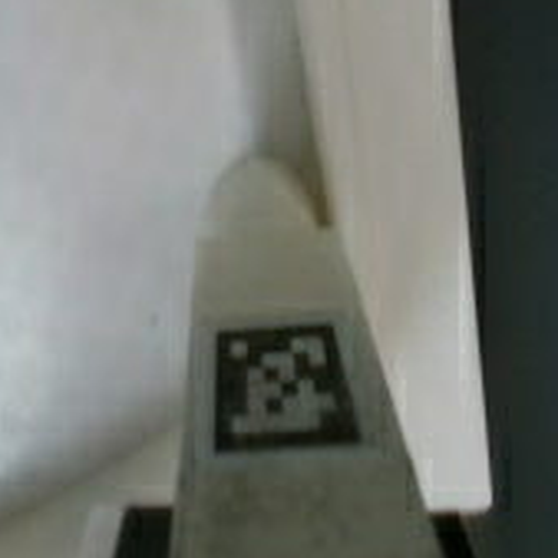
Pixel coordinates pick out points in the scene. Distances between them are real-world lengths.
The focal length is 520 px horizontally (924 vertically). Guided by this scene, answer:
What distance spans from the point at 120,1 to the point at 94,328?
0.049 m

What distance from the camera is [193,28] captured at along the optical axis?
4.90 inches

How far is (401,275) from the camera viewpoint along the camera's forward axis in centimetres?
11.7

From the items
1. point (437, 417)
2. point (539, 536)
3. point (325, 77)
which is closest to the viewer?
point (325, 77)

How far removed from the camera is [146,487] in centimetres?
13.6

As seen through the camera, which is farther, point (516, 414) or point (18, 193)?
point (516, 414)

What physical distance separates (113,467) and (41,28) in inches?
2.73

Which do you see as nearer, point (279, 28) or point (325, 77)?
point (325, 77)

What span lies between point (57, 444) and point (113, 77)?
0.061 metres

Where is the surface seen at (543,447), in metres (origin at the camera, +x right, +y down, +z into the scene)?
(0.082, 0.030, 0.168)

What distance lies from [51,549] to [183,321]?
0.048m

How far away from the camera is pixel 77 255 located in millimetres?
133

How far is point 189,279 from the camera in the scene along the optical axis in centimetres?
13.8

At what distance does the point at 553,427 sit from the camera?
167 mm

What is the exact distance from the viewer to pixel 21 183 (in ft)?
0.419

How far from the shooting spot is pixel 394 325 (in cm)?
12.0

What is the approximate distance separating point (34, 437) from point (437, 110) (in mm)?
115

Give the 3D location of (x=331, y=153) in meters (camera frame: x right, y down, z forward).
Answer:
(0.011, -0.015, 0.109)

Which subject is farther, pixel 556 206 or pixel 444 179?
pixel 556 206

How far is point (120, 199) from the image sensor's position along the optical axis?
0.432ft

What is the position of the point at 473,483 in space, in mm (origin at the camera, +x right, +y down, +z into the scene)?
(48, 29, 133)

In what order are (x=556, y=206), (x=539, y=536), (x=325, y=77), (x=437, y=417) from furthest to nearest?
(x=539, y=536), (x=556, y=206), (x=437, y=417), (x=325, y=77)

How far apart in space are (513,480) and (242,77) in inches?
4.43
